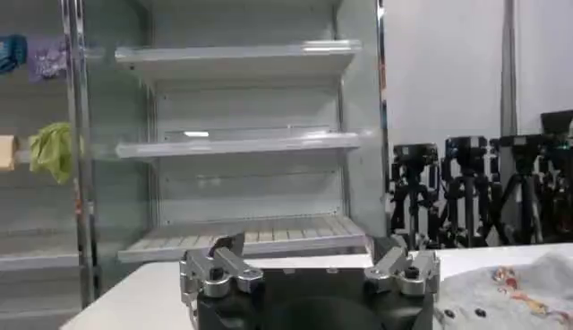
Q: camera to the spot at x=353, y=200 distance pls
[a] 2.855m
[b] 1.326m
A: b
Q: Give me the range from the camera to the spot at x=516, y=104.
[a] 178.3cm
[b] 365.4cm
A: a
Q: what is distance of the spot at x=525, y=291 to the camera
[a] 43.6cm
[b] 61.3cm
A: a
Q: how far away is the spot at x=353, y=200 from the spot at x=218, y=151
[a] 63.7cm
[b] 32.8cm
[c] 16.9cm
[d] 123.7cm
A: a
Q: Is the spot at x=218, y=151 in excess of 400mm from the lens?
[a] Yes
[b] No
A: a
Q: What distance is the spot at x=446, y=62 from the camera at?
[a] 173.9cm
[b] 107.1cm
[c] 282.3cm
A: a
